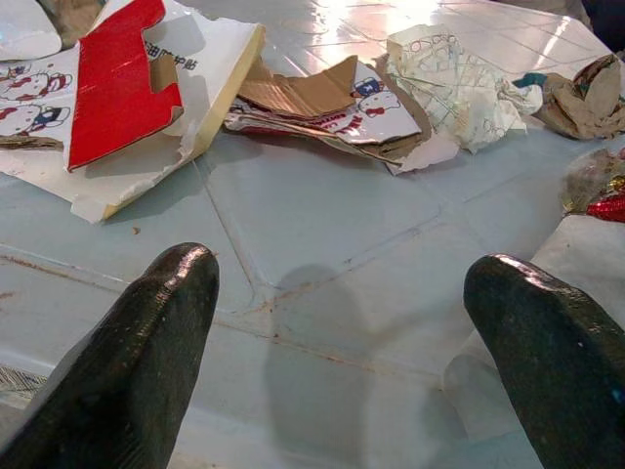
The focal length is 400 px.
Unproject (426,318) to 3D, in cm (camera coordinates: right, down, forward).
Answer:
(4.2, 3.2, 14.9)

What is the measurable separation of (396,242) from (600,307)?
0.345 ft

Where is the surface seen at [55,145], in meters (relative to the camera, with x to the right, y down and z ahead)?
(-0.119, -0.040, 0.182)

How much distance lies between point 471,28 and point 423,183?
37.6 cm

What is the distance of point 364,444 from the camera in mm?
114

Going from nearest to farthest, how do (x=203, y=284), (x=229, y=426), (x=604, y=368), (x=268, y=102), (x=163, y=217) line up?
1. (x=604, y=368)
2. (x=203, y=284)
3. (x=229, y=426)
4. (x=163, y=217)
5. (x=268, y=102)

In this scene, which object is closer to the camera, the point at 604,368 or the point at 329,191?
the point at 604,368

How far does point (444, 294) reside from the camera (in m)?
0.16

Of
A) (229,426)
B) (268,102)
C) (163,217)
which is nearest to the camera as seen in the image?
(229,426)

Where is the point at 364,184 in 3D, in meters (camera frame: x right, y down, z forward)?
(0.026, -0.026, 0.208)

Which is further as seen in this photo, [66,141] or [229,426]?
[66,141]

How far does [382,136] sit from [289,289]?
116 mm

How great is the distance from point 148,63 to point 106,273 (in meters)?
0.11

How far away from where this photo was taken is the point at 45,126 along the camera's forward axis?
0.19 meters

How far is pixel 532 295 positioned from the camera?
0.261 feet

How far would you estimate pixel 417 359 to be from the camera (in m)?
0.14

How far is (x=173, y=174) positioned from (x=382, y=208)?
0.10 m

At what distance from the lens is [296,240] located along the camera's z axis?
0.17 meters

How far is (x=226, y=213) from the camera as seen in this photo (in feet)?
0.58

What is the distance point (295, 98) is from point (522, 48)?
344 millimetres

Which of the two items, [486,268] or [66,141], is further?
[66,141]

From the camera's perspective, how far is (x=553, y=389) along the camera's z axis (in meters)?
0.07

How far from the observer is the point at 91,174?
0.17 metres
